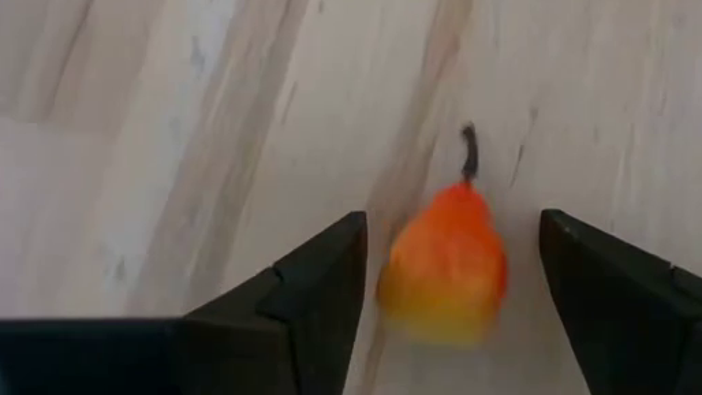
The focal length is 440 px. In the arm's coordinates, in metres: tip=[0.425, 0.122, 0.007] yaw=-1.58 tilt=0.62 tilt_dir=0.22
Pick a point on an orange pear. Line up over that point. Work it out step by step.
Orange pear: pixel (444, 263)
Where the gripper would land: (453, 229)
Gap right in the picture ~ -0.001 m
Gap up in the picture ~ -0.008 m
Picture right, in the arm's axes = (cos(yaw), sin(yaw)) = (cos(-1.58), sin(-1.58)) = (-0.009, -1.000)
Picture up, in the arm's axes = (-sin(yaw), cos(yaw)) = (1.000, -0.009)
Move = gap right * picture right + gap up * picture up = -0.001 * (-0.009, -1.000) + (-0.008) * (1.000, -0.009) = (-0.008, 0.001) m
New position = tip + move = (0.425, 0.122) + (-0.008, 0.001) = (0.417, 0.123) m
Length of the move = sqrt((-0.008)**2 + 0.001**2) = 0.008 m
Lined up before moving (within 0.02 m)? 0.008 < 0.02, so yes
